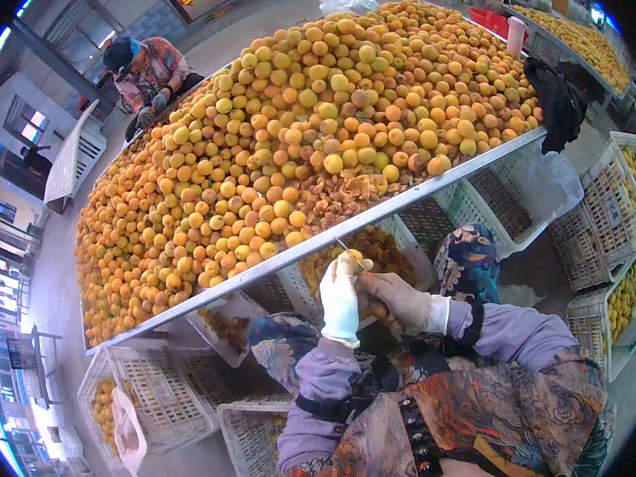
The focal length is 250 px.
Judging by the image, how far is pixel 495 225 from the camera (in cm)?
57.5

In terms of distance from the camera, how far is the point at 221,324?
36.58 inches

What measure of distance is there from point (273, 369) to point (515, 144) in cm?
73.2

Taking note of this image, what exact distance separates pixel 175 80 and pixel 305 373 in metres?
1.358

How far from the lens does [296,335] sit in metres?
0.437

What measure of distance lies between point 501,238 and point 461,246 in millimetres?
333

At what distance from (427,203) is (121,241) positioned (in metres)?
1.139

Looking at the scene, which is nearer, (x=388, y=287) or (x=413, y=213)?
(x=388, y=287)

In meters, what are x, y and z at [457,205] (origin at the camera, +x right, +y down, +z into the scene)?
(0.487, -0.118, 0.747)

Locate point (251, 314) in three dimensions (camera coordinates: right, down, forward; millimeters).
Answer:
(-259, 295, 900)

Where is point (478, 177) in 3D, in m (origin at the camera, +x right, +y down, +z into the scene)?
(0.669, -0.257, 0.835)

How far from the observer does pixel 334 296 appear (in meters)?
0.358

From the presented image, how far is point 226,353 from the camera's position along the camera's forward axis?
0.843 metres

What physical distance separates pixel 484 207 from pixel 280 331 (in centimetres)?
63.2

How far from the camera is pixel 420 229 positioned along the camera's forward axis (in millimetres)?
883

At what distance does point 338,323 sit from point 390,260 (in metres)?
0.440

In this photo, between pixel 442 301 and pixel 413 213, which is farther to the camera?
pixel 413 213

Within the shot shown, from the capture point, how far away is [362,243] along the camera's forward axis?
80.4cm

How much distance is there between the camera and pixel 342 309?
346 millimetres

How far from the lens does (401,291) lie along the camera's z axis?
0.339 m
